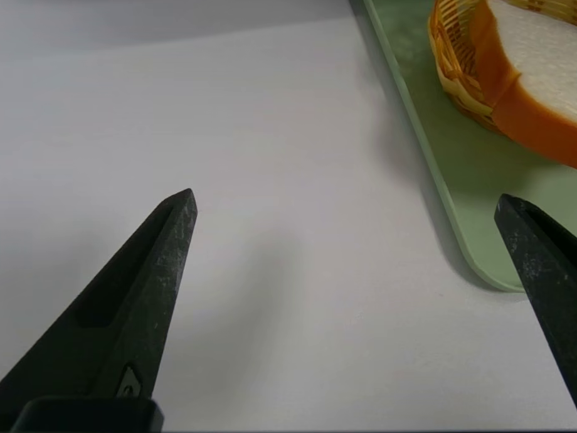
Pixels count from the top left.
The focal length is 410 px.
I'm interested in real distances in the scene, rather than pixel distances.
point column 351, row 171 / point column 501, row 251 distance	103 millimetres
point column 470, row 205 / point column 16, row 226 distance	263 millimetres
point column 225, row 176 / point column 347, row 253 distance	86 millimetres
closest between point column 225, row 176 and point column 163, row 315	point column 163, row 315
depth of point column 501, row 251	235 millimetres
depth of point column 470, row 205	244 millimetres
